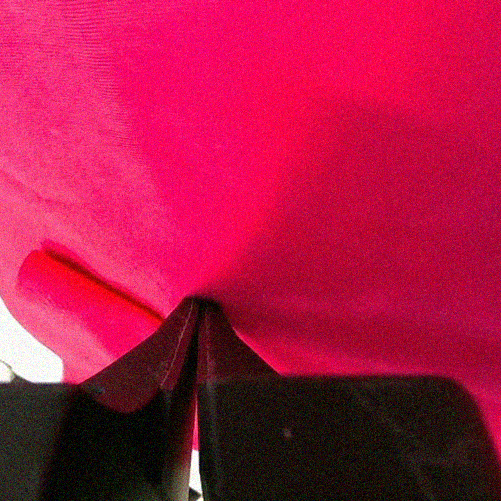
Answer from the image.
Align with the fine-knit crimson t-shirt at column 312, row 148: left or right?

Pretty sure it's right.

